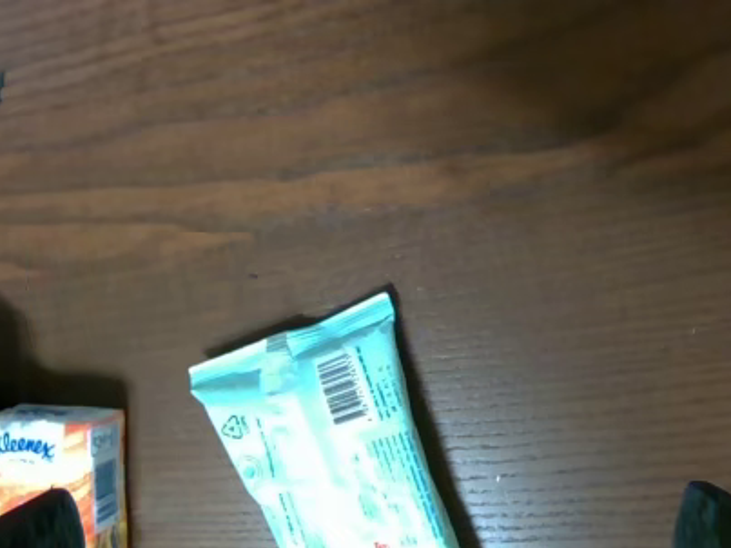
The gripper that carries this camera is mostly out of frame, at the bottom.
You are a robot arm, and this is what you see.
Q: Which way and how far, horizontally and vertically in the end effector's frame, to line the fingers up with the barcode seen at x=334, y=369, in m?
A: Left: 0.013 metres, down: 0.033 metres
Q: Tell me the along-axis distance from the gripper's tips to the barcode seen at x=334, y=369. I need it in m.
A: 0.117 metres
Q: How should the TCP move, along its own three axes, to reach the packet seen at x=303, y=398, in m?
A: Left: 0.024 metres, down: 0.042 metres, forward: 0.112 metres
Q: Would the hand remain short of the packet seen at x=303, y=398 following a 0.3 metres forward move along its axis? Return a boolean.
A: False
